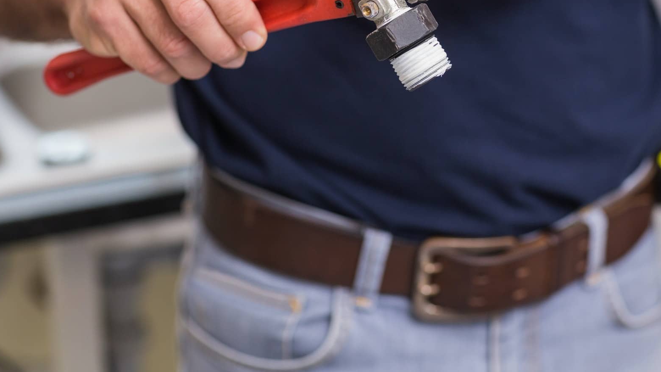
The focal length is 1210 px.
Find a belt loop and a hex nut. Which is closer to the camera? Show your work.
Belt loop: at (371, 267), depth ≈ 77.8 cm
Hex nut: at (401, 32), depth ≈ 58.9 cm
Comparison: 58.9 < 77.8
Answer: hex nut
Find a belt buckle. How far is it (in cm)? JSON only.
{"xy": [436, 267], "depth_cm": 78.5}
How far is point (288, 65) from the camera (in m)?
0.76
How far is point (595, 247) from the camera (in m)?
0.83
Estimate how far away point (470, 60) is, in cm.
75.6
